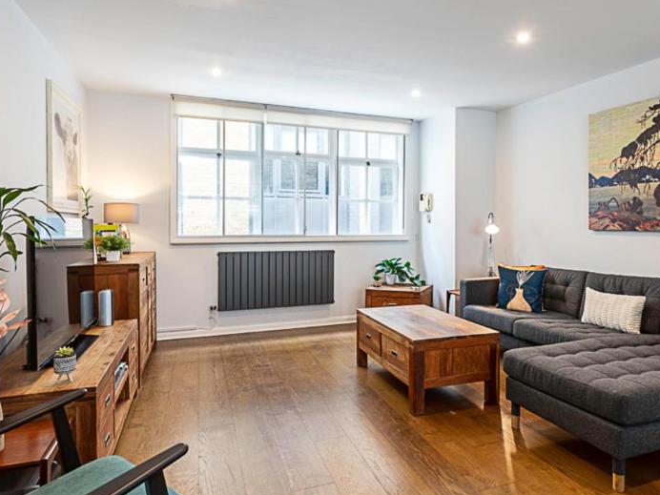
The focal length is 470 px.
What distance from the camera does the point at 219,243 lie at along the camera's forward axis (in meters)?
5.33

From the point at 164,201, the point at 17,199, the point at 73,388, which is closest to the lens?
the point at 73,388

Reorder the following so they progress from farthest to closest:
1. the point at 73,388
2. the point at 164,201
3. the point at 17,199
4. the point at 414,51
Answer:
1. the point at 164,201
2. the point at 414,51
3. the point at 17,199
4. the point at 73,388

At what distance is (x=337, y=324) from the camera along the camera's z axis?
5.74 m

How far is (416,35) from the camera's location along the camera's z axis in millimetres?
3234

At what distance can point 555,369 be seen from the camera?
97.3 inches

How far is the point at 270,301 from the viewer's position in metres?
5.46

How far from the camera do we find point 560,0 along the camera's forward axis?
2.61m

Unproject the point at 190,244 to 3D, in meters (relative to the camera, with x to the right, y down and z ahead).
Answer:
(-1.48, -0.04, 5.25)

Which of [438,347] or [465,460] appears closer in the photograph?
[465,460]

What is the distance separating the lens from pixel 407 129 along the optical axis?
600 centimetres

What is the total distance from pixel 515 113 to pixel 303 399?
3853mm

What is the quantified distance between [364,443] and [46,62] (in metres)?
3.40

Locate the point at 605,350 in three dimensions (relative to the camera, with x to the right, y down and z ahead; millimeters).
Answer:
(1705, 636, 2796)

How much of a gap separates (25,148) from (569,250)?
14.7 feet

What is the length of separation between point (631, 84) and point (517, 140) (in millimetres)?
1444

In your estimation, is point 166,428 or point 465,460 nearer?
point 465,460

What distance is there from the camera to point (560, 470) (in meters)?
2.33

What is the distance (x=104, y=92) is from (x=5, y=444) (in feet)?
12.9

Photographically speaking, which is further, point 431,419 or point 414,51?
point 414,51

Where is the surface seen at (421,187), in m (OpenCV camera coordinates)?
(1.20, -0.79, 6.06)

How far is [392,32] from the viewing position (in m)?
3.20

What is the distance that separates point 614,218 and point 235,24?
343 cm
